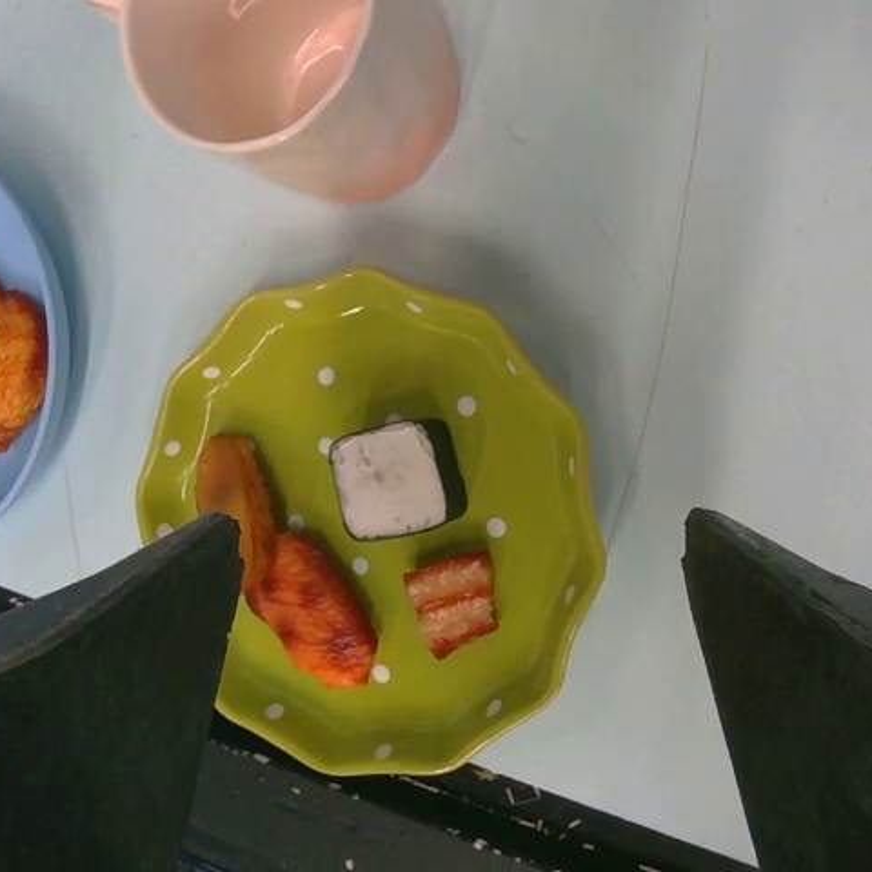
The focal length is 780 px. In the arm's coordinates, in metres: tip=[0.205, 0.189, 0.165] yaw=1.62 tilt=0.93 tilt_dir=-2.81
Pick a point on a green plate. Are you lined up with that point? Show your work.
Green plate: at (353, 349)
Going straight down, the gripper lands at: (592, 486)
Error right in the picture ≈ -0.097 m
Error up in the picture ≈ 0.051 m
Picture right, in the arm's axes = (cos(yaw), sin(yaw)) = (cos(1.62), sin(1.62)) = (-0.049, 0.999)
Picture up, in the arm's axes = (-sin(yaw), cos(yaw)) = (-0.999, -0.049)
Move = error right × picture right + error up × picture up = -0.097 × (-0.049, 0.999) + 0.051 × (-0.999, -0.049) = (-0.046, -0.099) m
New position = tip + move = (0.205, 0.189) + (-0.046, -0.099) = (0.159, 0.090) m
Length of the move = √((-0.046)² + (-0.099)²) = 0.109 m
Lined up (within 0.02 m)? 0.109 ≥ 0.02, so no
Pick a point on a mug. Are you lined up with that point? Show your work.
Mug: at (311, 64)
Going straight down, the gripper lands at: (592, 486)
Error right in the picture ≈ -0.116 m
Error up in the picture ≈ 0.167 m
Picture right, in the arm's axes = (cos(yaw), sin(yaw)) = (cos(1.62), sin(1.62)) = (-0.049, 0.999)
Picture up, in the arm's axes = (-sin(yaw), cos(yaw)) = (-0.999, -0.049)
Move = error right × picture right + error up × picture up = -0.116 × (-0.049, 0.999) + 0.167 × (-0.999, -0.049) = (-0.161, -0.124) m
New position = tip + move = (0.205, 0.189) + (-0.161, -0.124) = (0.044, 0.065) m
Length of the move = √((-0.161)² + (-0.124)²) = 0.203 m
Lined up (within 0.02 m)? 0.203 ≥ 0.02, so no
